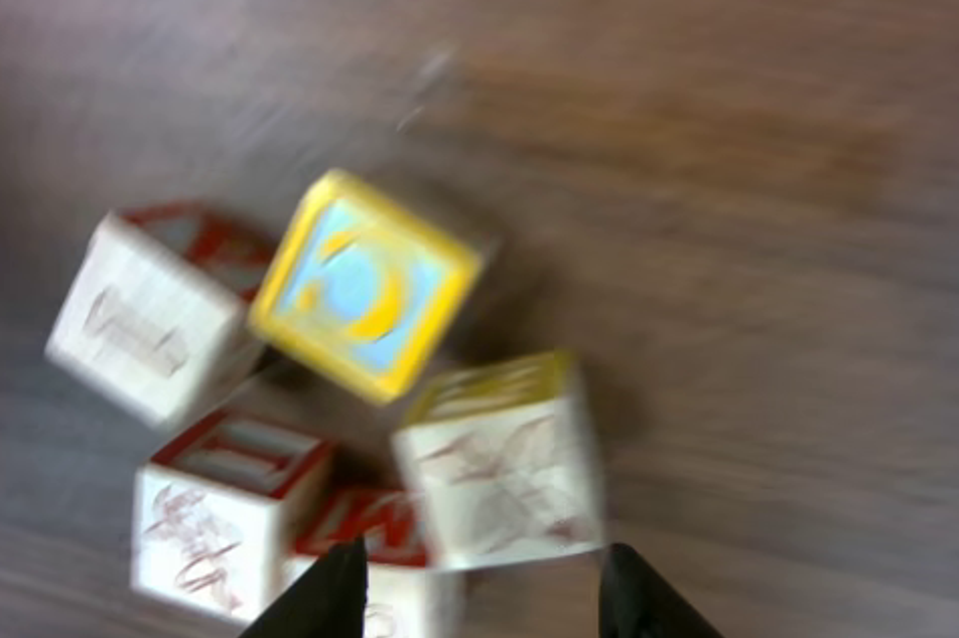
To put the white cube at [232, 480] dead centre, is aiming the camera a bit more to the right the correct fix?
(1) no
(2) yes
(1) no
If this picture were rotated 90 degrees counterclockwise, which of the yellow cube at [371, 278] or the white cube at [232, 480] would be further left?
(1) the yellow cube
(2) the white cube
(1) the yellow cube
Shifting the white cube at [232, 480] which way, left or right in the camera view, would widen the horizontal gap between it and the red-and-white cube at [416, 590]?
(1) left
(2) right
(1) left
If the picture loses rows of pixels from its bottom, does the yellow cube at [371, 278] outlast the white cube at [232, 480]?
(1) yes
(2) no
(1) yes
